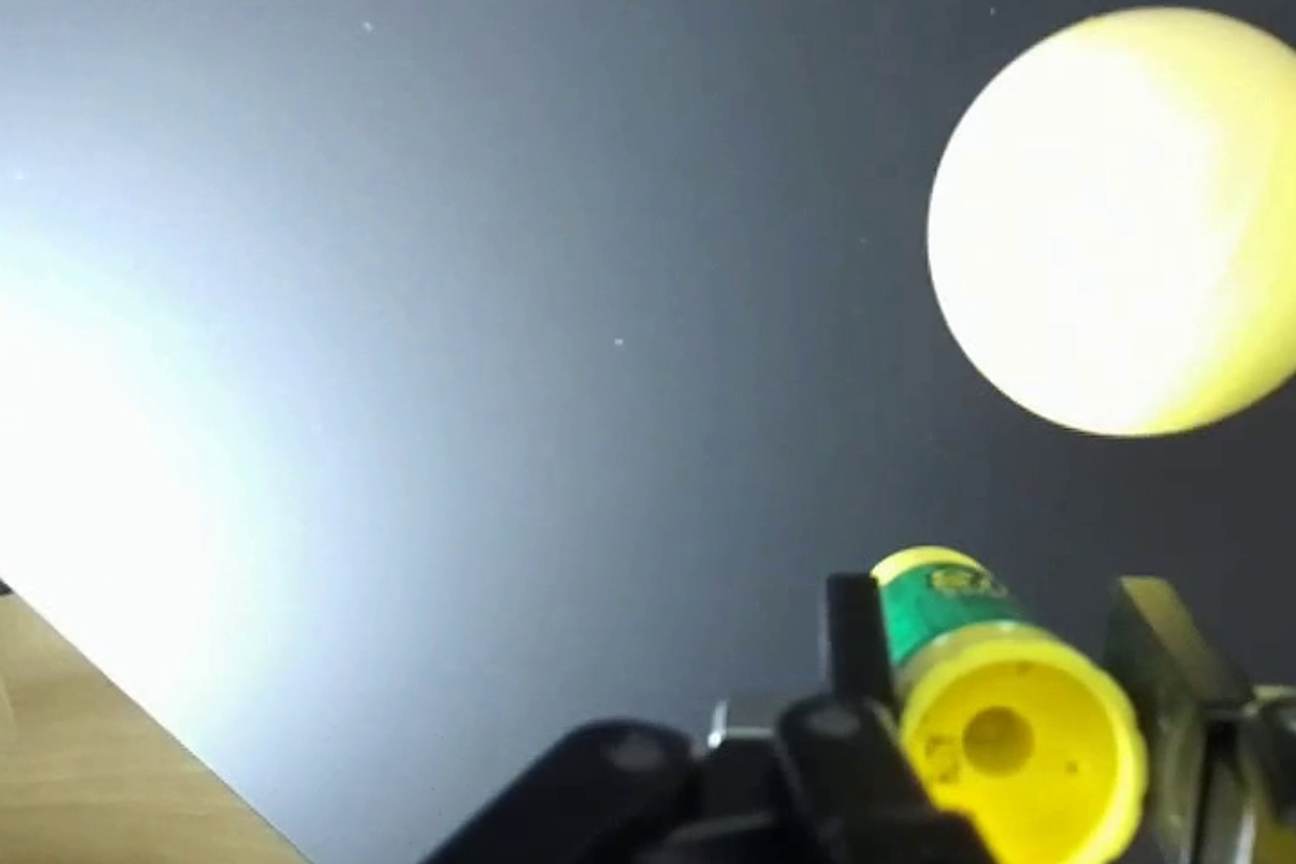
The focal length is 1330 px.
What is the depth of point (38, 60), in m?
0.385
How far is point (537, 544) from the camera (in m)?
0.417
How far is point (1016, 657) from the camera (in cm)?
15.4
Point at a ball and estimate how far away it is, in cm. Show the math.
Location: (1148, 201)
Edges: (1147, 9), (1147, 434)
Size in the image = 434 - 9 = 425 px
Real size ≈ 7.1 cm
Depth = focal length * real size / size in the image = 1330 * 7.1 / 425 = 22.2 cm
